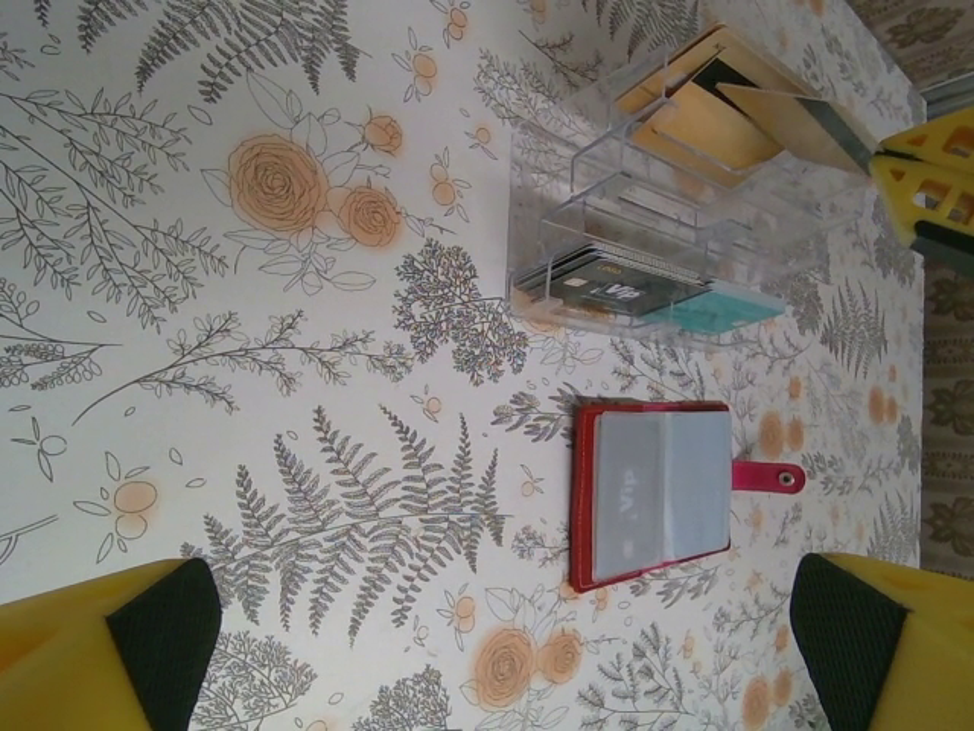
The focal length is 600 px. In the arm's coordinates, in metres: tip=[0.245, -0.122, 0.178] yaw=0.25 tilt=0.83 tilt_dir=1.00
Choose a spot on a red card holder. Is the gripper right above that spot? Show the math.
Red card holder: pixel (752, 475)
Going straight down, the gripper lands at: (226, 487)
Offset right in the picture ≈ 0.351 m
Offset up in the picture ≈ -0.021 m (as if seen from straight overhead; perspective puts the point's pixel above the landing spot)
Picture right, in the arm's axes = (cos(yaw), sin(yaw)) = (cos(0.25), sin(0.25)) = (0.969, 0.247)
Picture up, in the arm's axes = (-sin(yaw), cos(yaw)) = (-0.247, 0.969)
Move = offset right × picture right + offset up × picture up = 0.351 × (0.969, 0.247) + (-0.021) × (-0.247, 0.969) = (0.345, 0.066) m
Goal = tip + move = (0.245, -0.122) + (0.345, 0.066) = (0.590, -0.056) m
Length of the move = √(0.345² + 0.066²) = 0.351 m
Lined up (within 0.02 m)? 0.351 ≥ 0.02, so no
